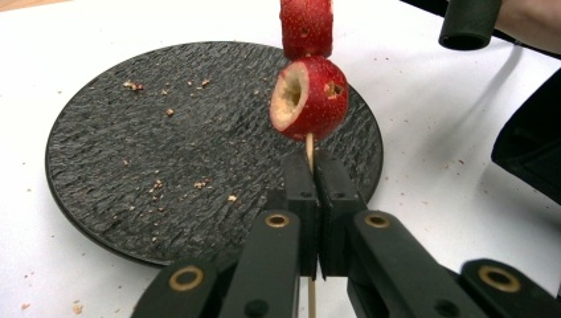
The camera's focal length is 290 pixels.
How far does the camera sit from the spot at (376, 178)? 17.1 centimeters from the camera.
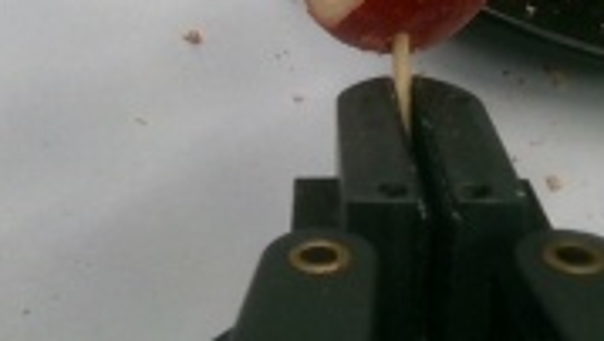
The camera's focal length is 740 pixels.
How far does the camera sit from the spot at (268, 177)? 16.7 centimeters from the camera.
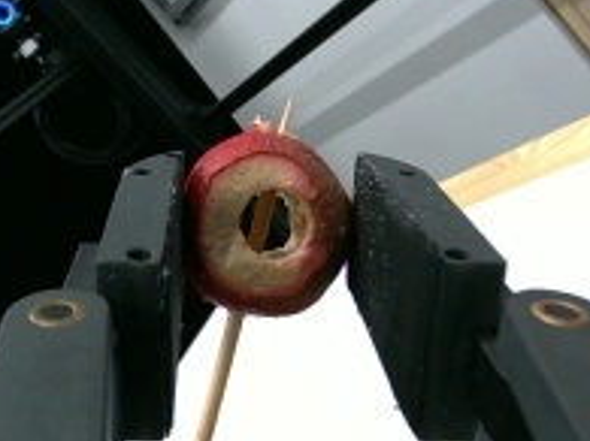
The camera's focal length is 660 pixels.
How far does the camera sit from the spot at (140, 58)? 154.2 centimeters from the camera.
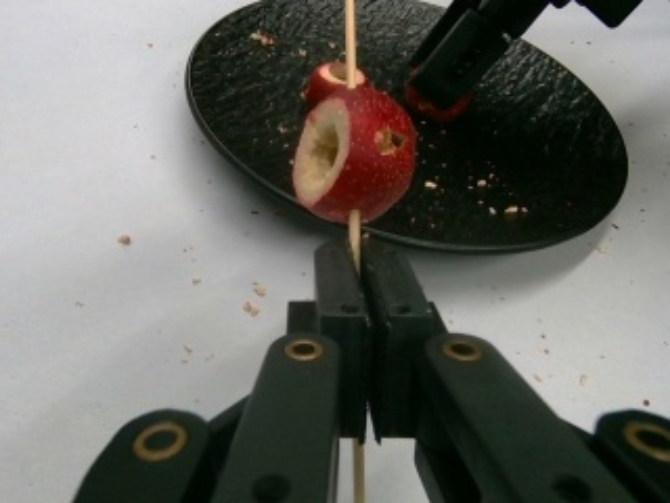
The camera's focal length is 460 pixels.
How far does the camera sit from the black plate at (534, 156)? 22.0 centimeters from the camera.
